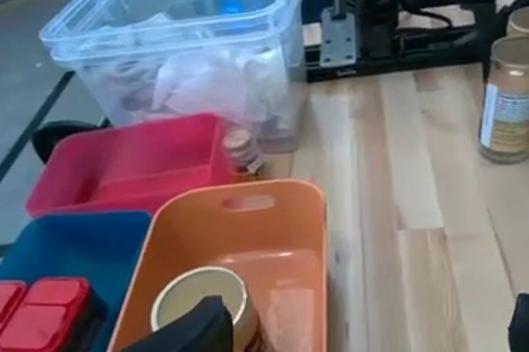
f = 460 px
[request] distance from fingertips to the blue tray at (71, 245)? Tell me briefly.
[reply] About 43.1 cm.
[request] Please say distance from gripper finger tip until the orange tray at (246, 228). Tell me briefly.
[reply] 32.7 cm from the fingertips.
